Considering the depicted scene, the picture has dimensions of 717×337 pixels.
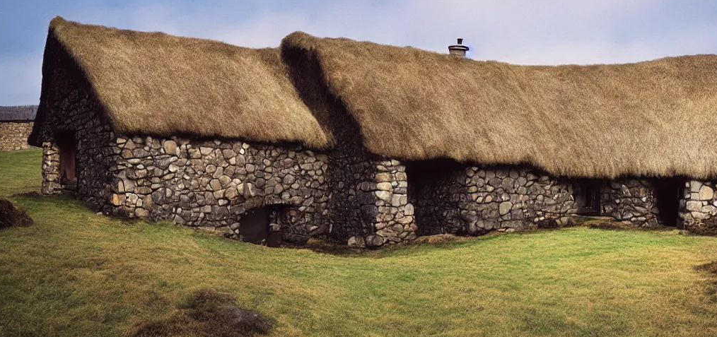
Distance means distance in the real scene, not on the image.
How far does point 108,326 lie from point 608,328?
6830 mm

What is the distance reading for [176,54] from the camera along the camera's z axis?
18945 millimetres

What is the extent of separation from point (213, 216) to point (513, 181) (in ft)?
27.7

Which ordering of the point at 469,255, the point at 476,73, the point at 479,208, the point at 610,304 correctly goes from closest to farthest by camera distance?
1. the point at 610,304
2. the point at 469,255
3. the point at 479,208
4. the point at 476,73

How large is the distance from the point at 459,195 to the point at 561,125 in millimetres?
4606

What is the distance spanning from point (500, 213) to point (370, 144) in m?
4.29

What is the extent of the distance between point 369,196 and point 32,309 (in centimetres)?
977

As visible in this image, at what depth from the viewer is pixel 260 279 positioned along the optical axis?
11138mm

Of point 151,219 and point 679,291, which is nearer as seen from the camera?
point 679,291

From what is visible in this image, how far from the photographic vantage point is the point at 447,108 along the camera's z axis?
19.1 m

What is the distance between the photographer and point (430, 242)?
16880 millimetres

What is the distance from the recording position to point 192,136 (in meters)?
16.6

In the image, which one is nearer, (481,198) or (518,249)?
(518,249)

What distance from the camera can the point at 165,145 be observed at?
1618cm

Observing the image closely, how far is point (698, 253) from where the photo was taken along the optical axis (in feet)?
44.4

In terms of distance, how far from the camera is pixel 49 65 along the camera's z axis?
65.1 ft

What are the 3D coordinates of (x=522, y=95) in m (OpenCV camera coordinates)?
(5.42, -2.41, 21.13)

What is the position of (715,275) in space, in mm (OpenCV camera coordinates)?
(6279, 1892, 11216)

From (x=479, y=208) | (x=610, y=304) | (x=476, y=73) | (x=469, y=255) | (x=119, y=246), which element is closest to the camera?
(x=610, y=304)

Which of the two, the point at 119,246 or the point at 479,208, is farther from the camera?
the point at 479,208

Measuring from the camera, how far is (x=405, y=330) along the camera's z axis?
9.08 m

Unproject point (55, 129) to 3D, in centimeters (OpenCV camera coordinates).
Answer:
(-920, -118, 1952)

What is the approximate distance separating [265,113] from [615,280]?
10493 millimetres
